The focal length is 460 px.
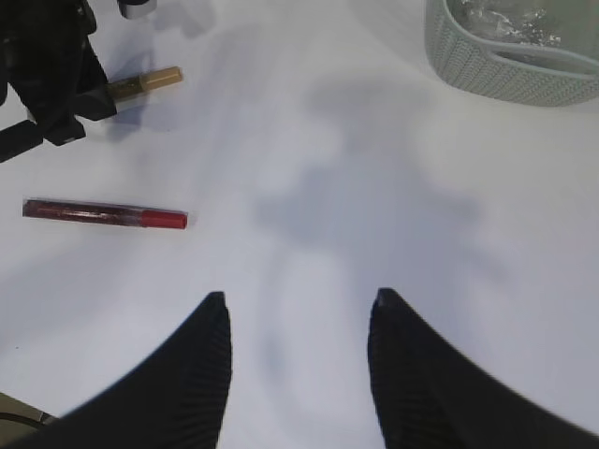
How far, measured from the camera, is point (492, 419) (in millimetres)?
65

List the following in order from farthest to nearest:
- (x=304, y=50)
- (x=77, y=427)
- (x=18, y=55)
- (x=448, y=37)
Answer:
(x=304, y=50) → (x=448, y=37) → (x=18, y=55) → (x=77, y=427)

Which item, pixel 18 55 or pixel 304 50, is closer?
pixel 18 55

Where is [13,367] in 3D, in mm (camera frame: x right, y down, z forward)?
(-219, 122, 352)

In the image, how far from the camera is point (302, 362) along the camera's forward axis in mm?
340

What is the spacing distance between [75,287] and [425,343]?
0.340 meters

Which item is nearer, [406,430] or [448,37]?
[406,430]

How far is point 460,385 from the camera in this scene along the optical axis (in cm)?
7.5

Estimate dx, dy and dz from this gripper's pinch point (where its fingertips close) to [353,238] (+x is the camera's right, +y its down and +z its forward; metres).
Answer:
(0.041, -0.002, 0.234)

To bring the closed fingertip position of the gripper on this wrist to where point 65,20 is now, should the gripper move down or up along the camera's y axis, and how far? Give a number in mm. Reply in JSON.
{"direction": "up", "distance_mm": 124}

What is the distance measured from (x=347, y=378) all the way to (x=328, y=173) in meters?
0.155

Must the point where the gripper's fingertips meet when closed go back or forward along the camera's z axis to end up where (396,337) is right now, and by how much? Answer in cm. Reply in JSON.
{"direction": "back", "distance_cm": 2.8}

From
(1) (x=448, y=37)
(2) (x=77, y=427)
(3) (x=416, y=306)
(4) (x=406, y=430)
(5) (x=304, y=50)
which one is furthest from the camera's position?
(5) (x=304, y=50)

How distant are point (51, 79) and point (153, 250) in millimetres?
151

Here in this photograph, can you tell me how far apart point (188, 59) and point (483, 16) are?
240 mm

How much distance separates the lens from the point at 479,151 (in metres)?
0.362

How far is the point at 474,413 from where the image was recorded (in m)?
0.067

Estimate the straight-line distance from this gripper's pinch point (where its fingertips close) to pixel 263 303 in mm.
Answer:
235

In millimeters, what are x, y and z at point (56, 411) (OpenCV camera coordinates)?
(-182, 151, 343)

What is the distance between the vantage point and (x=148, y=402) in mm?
71

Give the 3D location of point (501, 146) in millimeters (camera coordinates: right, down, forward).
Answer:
(156, -48, 361)

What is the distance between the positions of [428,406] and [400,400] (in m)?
0.019

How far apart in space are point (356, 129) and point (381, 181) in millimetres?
48

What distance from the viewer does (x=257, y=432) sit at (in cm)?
33.2

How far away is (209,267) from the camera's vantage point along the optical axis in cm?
35.7

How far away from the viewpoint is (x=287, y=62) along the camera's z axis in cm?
38.7

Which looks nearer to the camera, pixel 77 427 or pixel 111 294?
pixel 77 427
